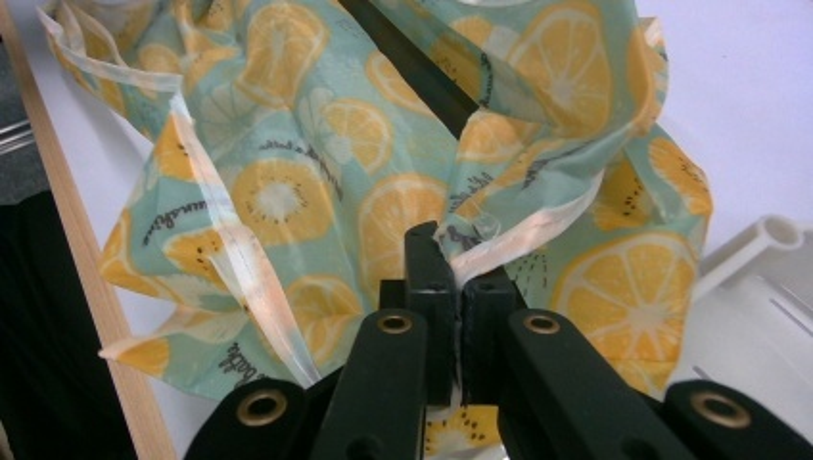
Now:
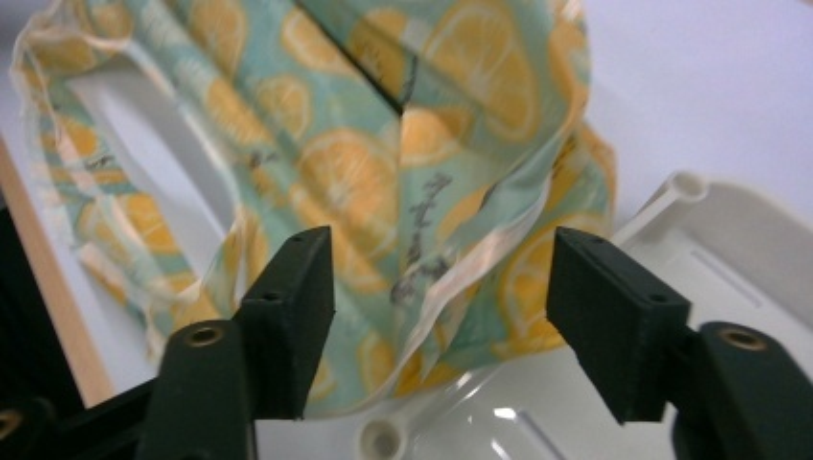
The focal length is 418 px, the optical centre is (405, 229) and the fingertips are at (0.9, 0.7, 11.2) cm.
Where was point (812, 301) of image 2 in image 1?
out of view
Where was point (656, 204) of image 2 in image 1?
[747, 249]
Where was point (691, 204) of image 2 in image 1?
[783, 252]
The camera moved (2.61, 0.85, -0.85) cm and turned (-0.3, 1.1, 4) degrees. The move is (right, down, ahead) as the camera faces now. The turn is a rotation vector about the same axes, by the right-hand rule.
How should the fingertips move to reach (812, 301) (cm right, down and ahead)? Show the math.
In image 1: out of view, so can't triangulate
Depth by eye: about 17.8 cm
Right of the camera = (x - centre x) * depth / focal length = (812 - 405) * 17.8 / 418 = 17.3 cm
Down from the camera = (y - centre y) * depth / focal length = (301 - 229) * 17.8 / 418 = 3.1 cm
From the fingertips = (right, down, depth) - fingertips = (17.3, 3.1, 17.8) - (0.9, 0.7, 11.2) = (16.4, 2.4, 6.6) cm
Between the fingers? no
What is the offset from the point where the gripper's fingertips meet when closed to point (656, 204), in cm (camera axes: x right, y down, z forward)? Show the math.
In image 1: (747, 249)
Lens distortion: small
Without the rotation = (747, 249) rotated by (0.3, -1.1, -4) degrees = (734, 223)
Parallax in x = 734 - 656 = 78 px
Pixels from centre = 734 - 405 = 329 px
Depth = (focal length * move right - pixels from centre * move ahead) / parallax = (418 * 2.61 - 329 * (-0.85)) / 78 = (1090.98 - (-279.65)) / 78 = 1370.63 / 78 = 17.6 cm
Right of the camera = (x - centre x) * depth / focal length = (656 - 405) * 17.6 / 418 = 10.6 cm
Down from the camera = (y - centre y) * depth / focal length = (204 - 229) * 17.6 / 418 = -1.1 cm
From the fingertips = (right, down, depth) - fingertips = (10.6, -1.1, 17.6) - (0.9, 0.7, 11.2) = (9.7, -1.8, 6.4) cm
Between the fingers? no
